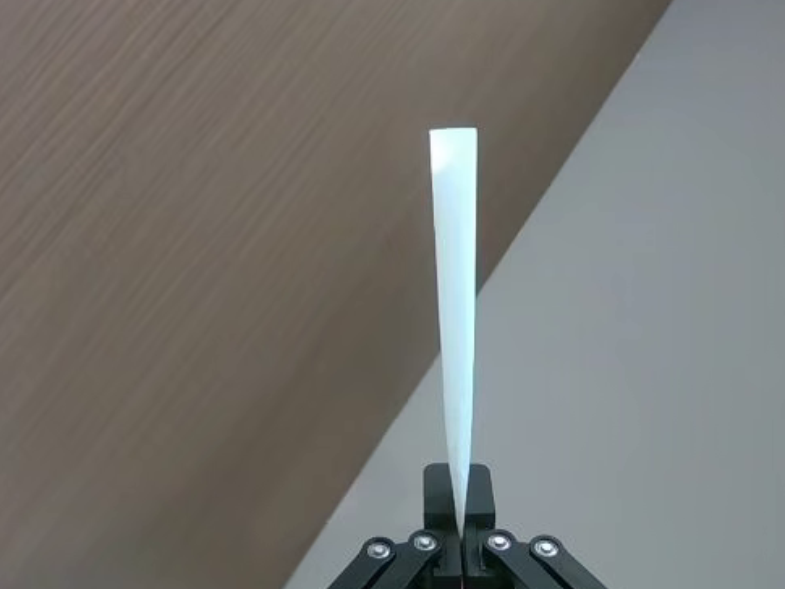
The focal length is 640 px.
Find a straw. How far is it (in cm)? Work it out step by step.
Location: (458, 326)
Edge pixels: (453, 128), (453, 492)
Size in pixels = 492 - 128 = 364 px
True size: about 8.7 cm
Distance = focal length * true size / size in pixels = 640 * 8.7 / 364 = 15.3 cm
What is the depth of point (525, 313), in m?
0.791
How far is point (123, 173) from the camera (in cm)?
31.6
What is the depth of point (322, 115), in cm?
41.4
